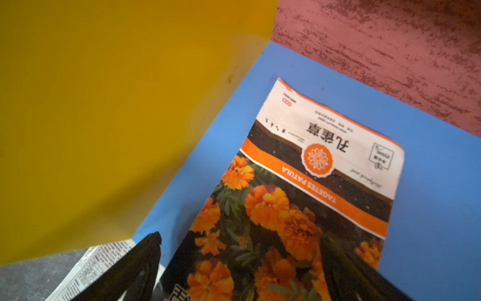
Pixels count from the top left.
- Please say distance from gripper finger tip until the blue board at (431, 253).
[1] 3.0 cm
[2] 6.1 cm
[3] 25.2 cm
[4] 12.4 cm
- 4
